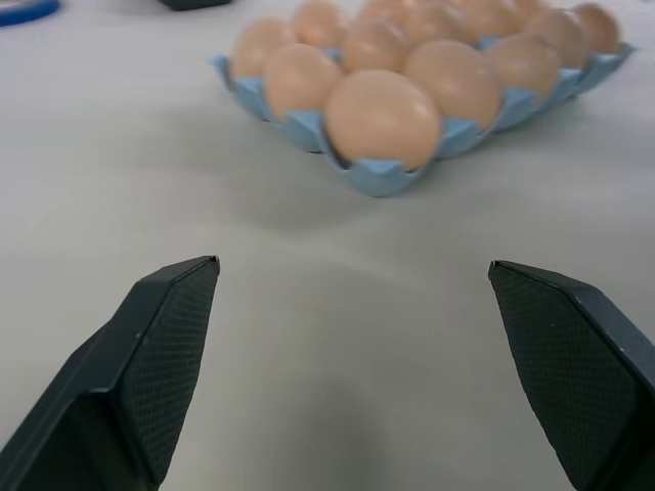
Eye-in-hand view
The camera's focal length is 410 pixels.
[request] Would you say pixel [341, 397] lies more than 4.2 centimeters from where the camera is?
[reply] Yes.
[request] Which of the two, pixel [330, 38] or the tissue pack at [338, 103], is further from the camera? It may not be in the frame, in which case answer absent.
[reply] absent
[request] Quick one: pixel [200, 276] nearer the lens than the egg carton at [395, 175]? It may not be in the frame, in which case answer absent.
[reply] Yes.
